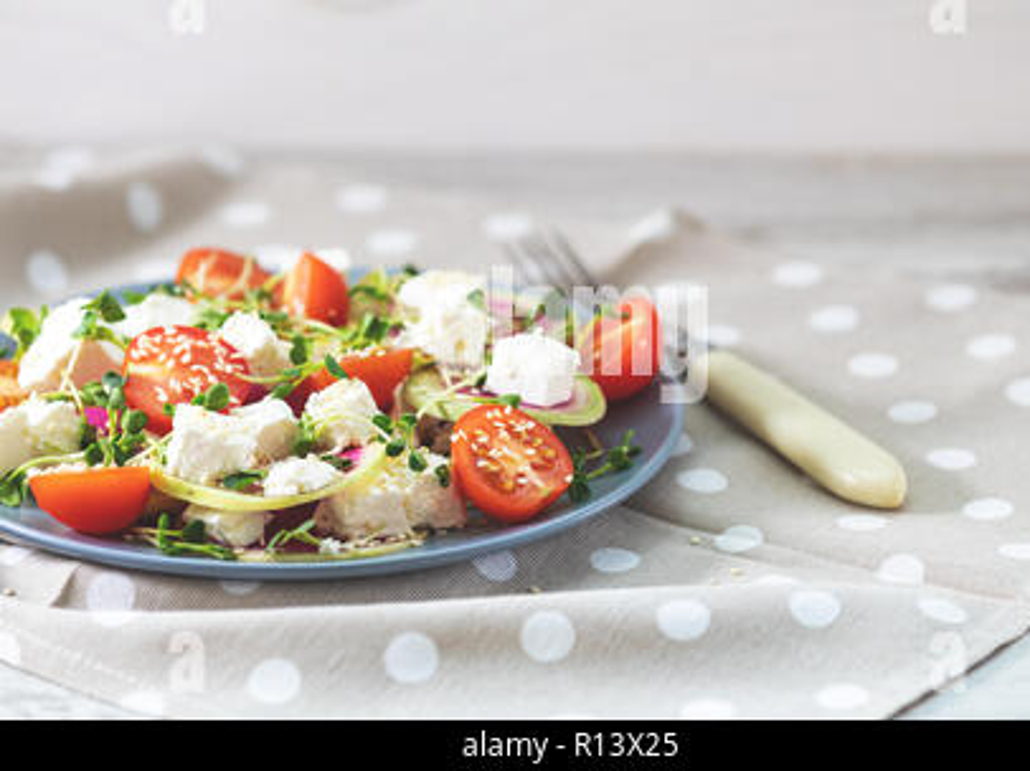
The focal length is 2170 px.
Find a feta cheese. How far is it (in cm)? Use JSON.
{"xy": [394, 505], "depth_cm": 62.1}
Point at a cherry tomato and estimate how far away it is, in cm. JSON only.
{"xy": [178, 371], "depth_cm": 66.1}
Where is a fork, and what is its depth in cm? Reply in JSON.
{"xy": [744, 391], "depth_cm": 73.8}
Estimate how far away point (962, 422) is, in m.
0.750
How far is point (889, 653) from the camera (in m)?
0.596
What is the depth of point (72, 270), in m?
0.869
